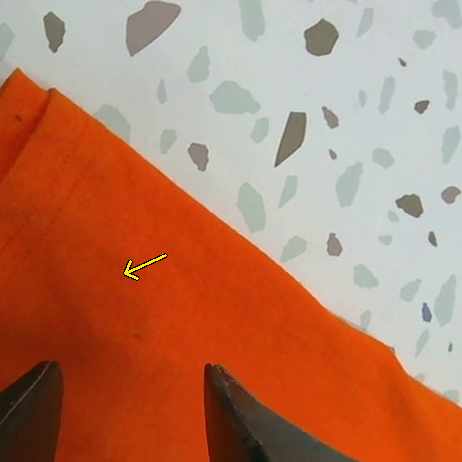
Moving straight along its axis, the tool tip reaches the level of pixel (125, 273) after five centimetres.
